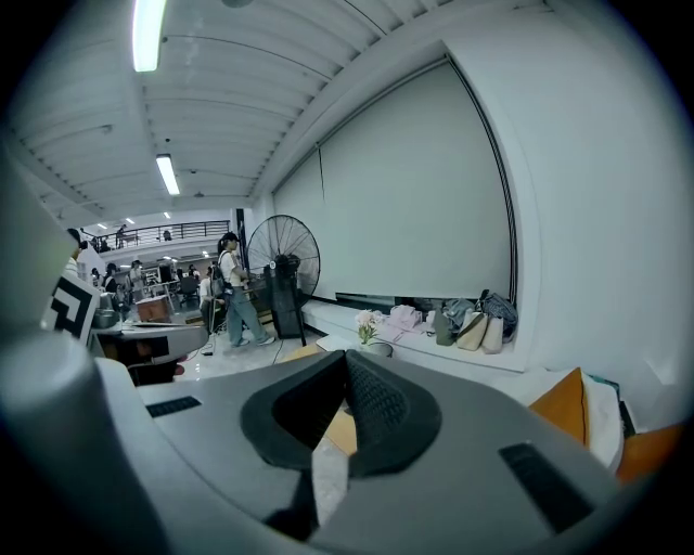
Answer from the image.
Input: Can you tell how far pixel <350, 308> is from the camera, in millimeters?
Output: Somewhere near 2067 millimeters.
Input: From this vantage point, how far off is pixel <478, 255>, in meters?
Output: Around 0.934 meters.
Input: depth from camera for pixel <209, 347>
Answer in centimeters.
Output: Approximately 190.6 centimeters.
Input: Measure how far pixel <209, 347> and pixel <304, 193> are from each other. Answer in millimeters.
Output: About 2700 millimeters apart.
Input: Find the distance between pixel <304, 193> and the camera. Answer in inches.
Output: It's roughly 87.1 inches from the lens.
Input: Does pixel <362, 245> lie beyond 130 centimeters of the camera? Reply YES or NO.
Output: YES
